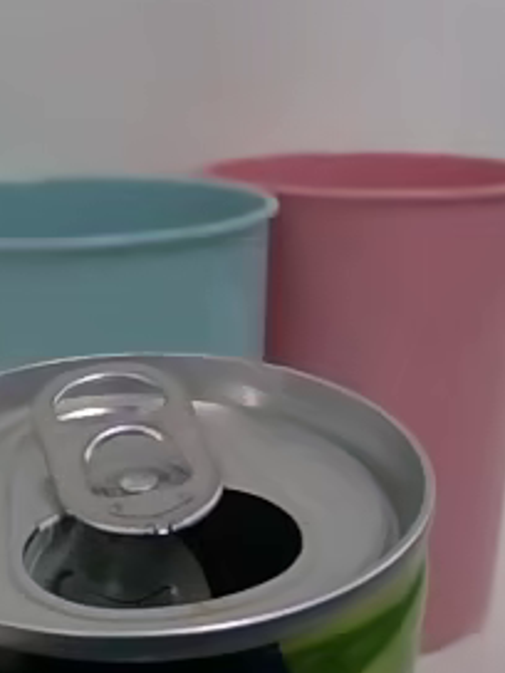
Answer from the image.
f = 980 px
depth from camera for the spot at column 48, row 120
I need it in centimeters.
Looks like 45.3 centimetres.
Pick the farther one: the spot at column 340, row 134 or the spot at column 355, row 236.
Probably the spot at column 340, row 134.
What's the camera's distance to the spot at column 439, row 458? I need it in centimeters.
About 43.1 centimetres.
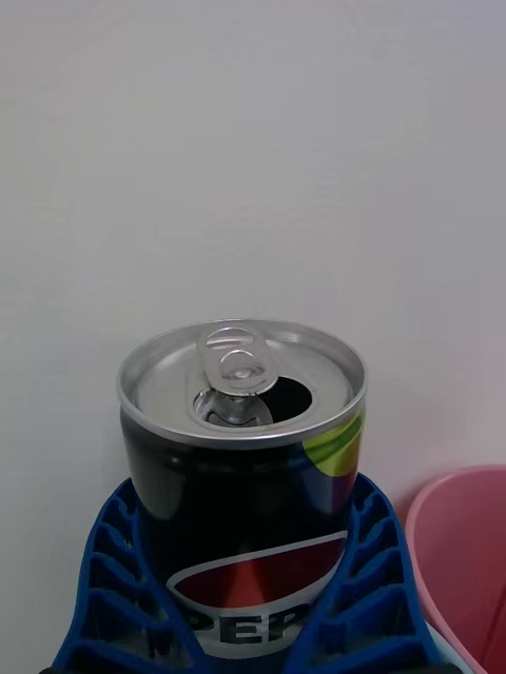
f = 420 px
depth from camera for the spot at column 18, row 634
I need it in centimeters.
Looks like 16.9 centimetres.
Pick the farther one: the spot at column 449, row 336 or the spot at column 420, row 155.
Probably the spot at column 449, row 336.
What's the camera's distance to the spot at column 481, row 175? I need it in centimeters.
About 20.9 centimetres.
